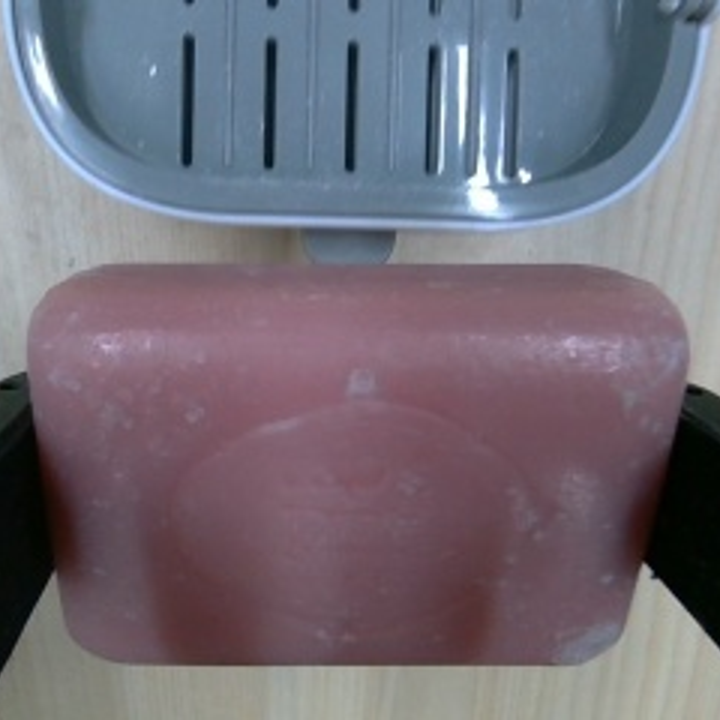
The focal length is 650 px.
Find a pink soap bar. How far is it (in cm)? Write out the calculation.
Pixel: (352, 445)
Edge pixels: (43, 466), (664, 466)
Size in pixels = 664 - 43 = 621 px
Physical size ≈ 6.9 cm
Depth = focal length * physical size / size in pixels = 650 * 6.9 / 621 = 7.2 cm
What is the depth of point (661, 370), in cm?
6.7
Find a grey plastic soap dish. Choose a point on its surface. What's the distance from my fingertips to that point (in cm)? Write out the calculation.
Where the fingertips would meet: at (335, 397), depth ≈ 11.2 cm
Grey plastic soap dish: at (304, 112), depth ≈ 12.9 cm
Ahead = object depth - fingertip depth = 12.9 - 11.2 = 1.7 cm
Right of the fingertips ≈ -0.5 cm
Down from the fingertips ≈ -5.5 cm
Total distance = sqrt(ahead^2 + right^2 + down^2) = sqrt(1.7^2 + (-0.5)^2 + (-5.5)^2) = 5.8 cm
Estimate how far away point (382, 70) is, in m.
0.129
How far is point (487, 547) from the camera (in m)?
0.072
